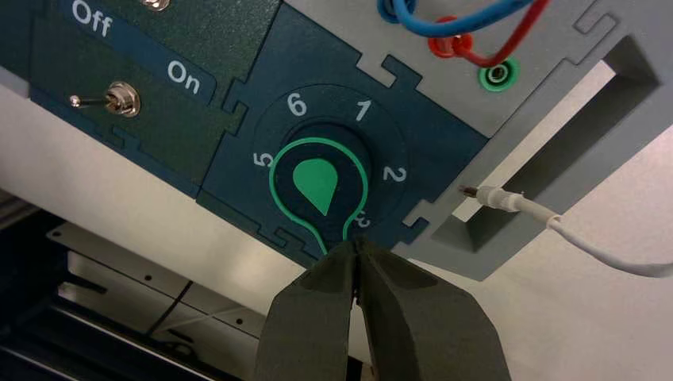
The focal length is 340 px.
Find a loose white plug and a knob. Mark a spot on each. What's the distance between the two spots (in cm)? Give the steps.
Loose white plug: at (495, 197), depth ≈ 12.2 cm
Knob: at (317, 183), depth ≈ 13.8 cm
Gap across the image ≈ 6.6 cm
Depth gap = 13.8 − 12.2 = 1.6 cm
Total distance = √(gap across the image² + depth gap²) = √(6.6² + 1.6²) = 6.8 cm
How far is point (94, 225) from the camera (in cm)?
33.4
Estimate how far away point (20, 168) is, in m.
0.32
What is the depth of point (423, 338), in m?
0.07
